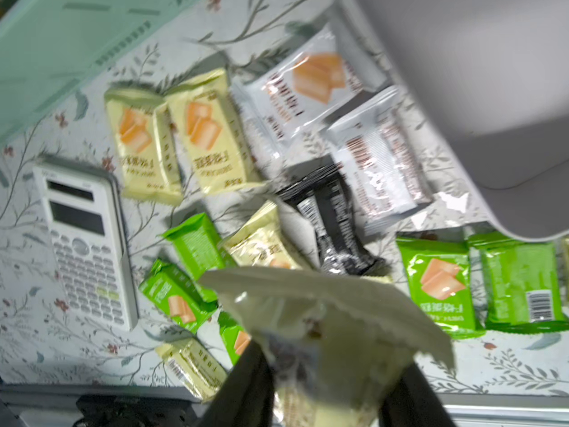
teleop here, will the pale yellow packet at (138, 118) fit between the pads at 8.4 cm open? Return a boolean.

True

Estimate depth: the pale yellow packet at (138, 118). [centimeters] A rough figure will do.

Looks like 22 cm.

